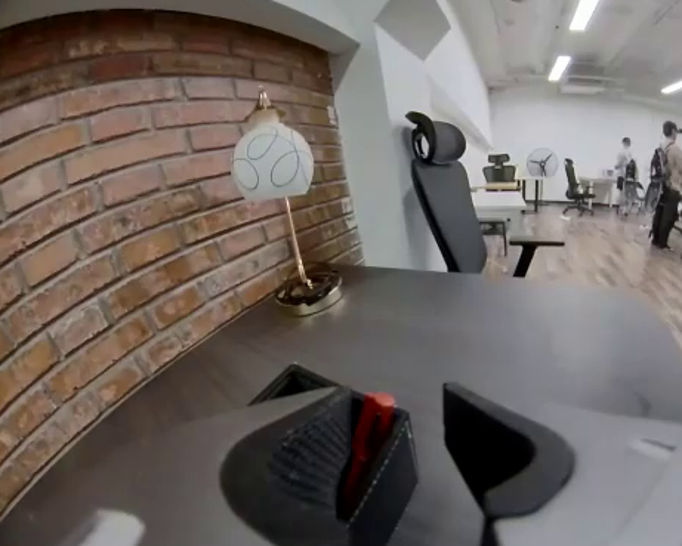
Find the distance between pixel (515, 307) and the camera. 28.9 centimeters.
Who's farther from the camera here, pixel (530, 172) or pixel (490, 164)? Pixel (530, 172).
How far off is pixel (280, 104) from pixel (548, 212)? 520.9 centimeters.
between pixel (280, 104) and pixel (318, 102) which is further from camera Pixel (318, 102).
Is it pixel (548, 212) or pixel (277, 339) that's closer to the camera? Pixel (277, 339).
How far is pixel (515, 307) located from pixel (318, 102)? 76.0 centimeters.
